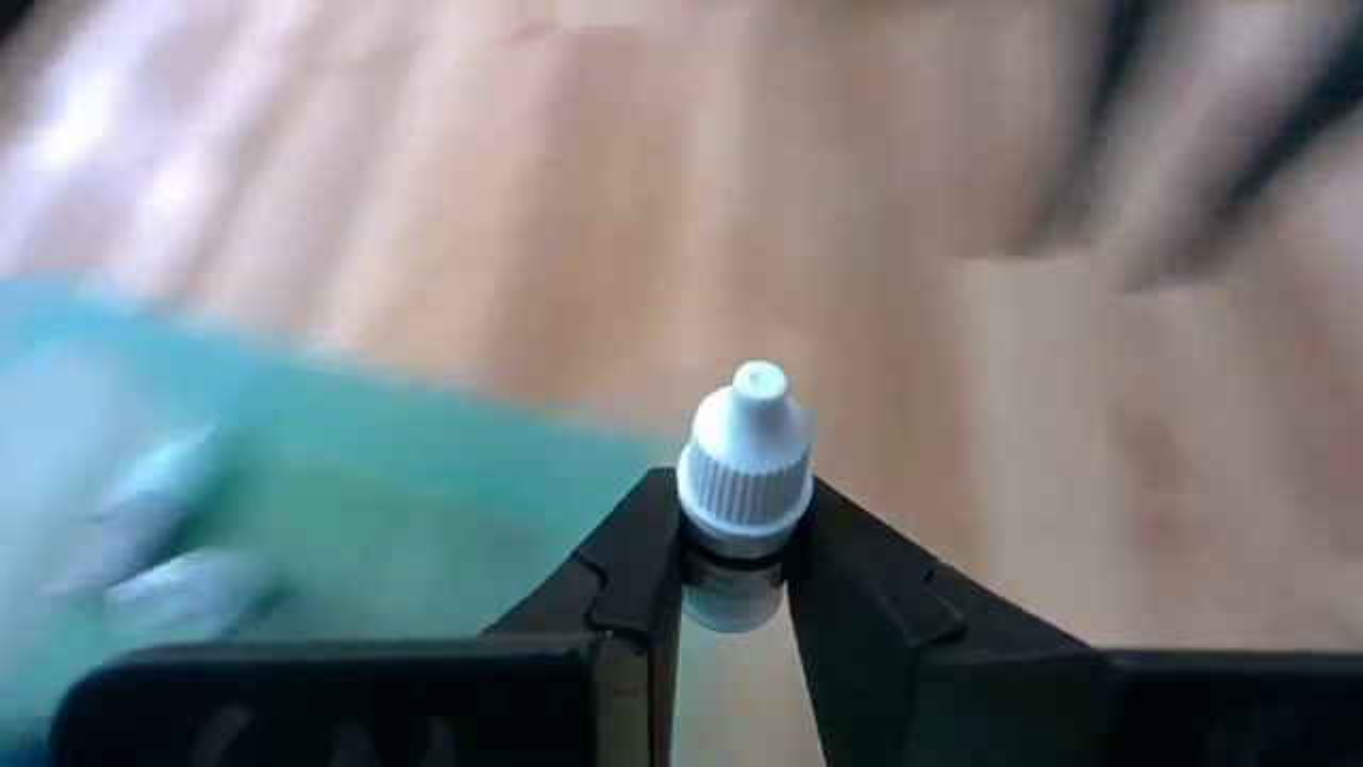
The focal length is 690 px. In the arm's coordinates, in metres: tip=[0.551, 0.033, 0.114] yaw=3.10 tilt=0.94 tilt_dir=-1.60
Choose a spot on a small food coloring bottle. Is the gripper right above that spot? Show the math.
Small food coloring bottle: at (744, 480)
Spot straight below the gripper: (749, 511)
Gap right in the picture ≈ -0.003 m
Gap up in the picture ≈ -0.008 m (measured in the arm's xy plane; from this camera angle, the point appears above the landing spot)
Picture right, in the arm's axes = (cos(yaw), sin(yaw)) = (cos(3.10), sin(3.10)) = (-0.999, 0.042)
Picture up, in the arm's axes = (-sin(yaw), cos(yaw)) = (-0.042, -0.999)
Move = gap right × picture right + gap up × picture up = -0.003 × (-0.999, 0.042) + (-0.008) × (-0.042, -0.999) = (0.003, 0.008) m
Goal = tip + move = (0.551, 0.033) + (0.003, 0.008) = (0.554, 0.041) m
Length of the move = √(0.003² + 0.008²) = 0.009 m
Lined up (within 0.02 m)? 0.009 < 0.02, so yes
